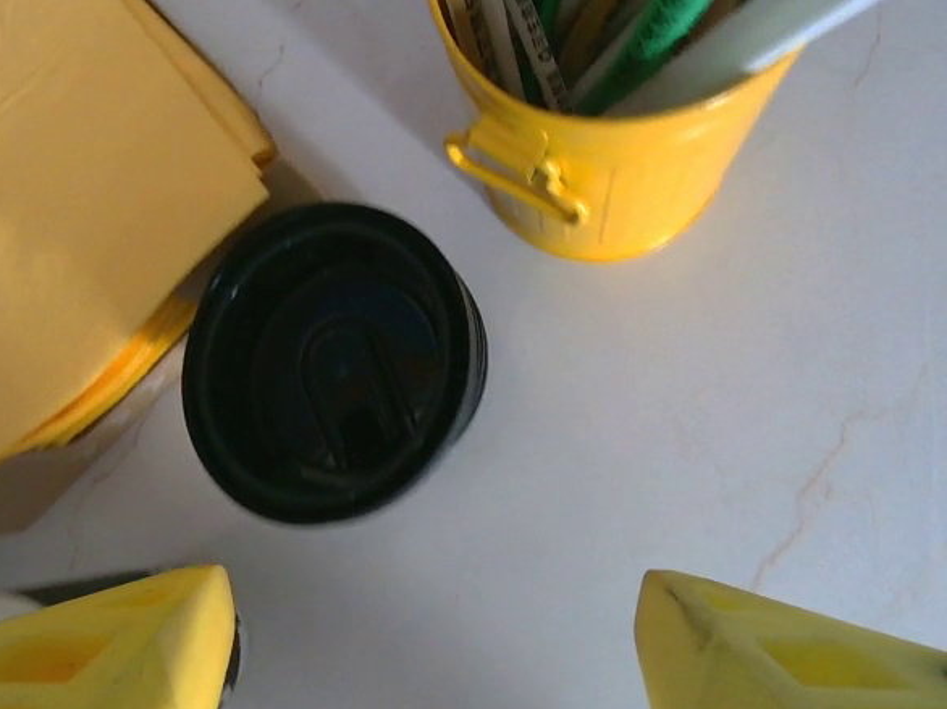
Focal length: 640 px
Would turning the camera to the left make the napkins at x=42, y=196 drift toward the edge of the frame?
No
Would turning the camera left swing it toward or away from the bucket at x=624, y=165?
Away from
